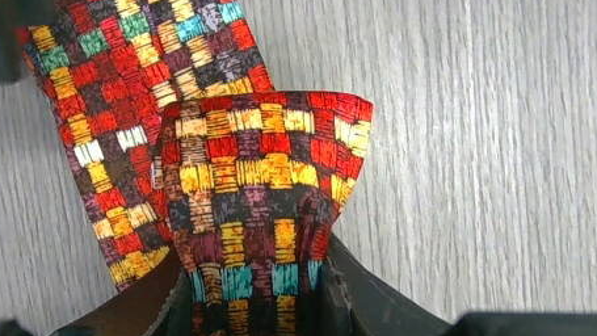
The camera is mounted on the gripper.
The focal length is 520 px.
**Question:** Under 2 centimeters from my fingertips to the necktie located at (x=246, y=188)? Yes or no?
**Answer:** No.

